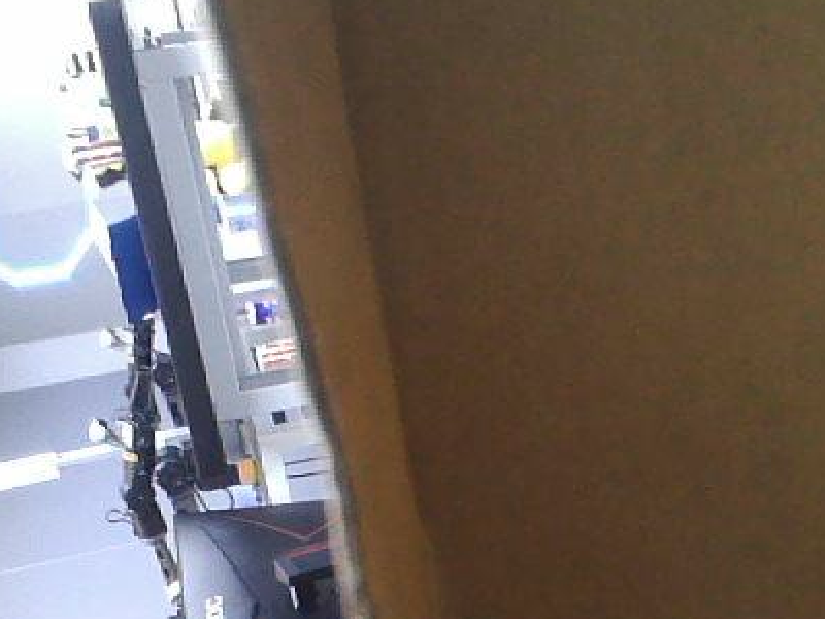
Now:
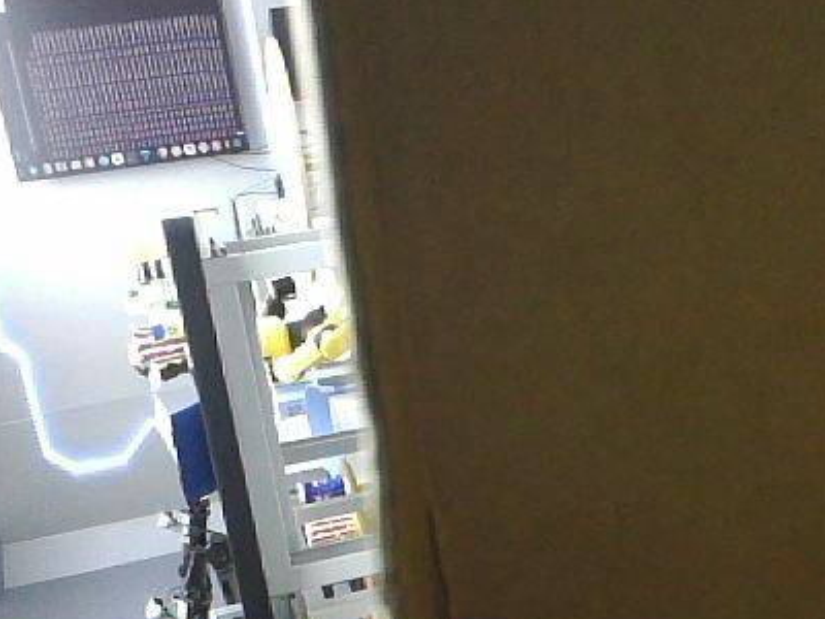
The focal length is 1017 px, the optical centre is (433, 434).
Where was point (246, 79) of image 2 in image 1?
out of view
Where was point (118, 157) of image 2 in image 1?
out of view
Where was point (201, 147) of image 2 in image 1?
out of view
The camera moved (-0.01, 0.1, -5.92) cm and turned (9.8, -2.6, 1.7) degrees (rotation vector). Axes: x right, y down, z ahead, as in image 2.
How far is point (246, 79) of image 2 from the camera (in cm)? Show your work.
Same point in image 1: out of view, so can't triangulate
Estimated depth ≈ 452.8 cm
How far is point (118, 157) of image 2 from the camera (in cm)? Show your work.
Same point in image 1: out of view, so can't triangulate
Estimated depth ≈ 451.2 cm
